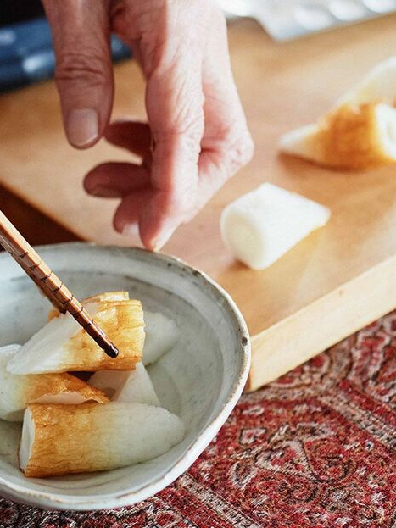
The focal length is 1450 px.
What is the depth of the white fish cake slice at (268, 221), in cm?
61.0
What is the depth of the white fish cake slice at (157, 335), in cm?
54.7
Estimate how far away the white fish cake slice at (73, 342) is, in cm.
52.5
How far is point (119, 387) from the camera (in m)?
0.531
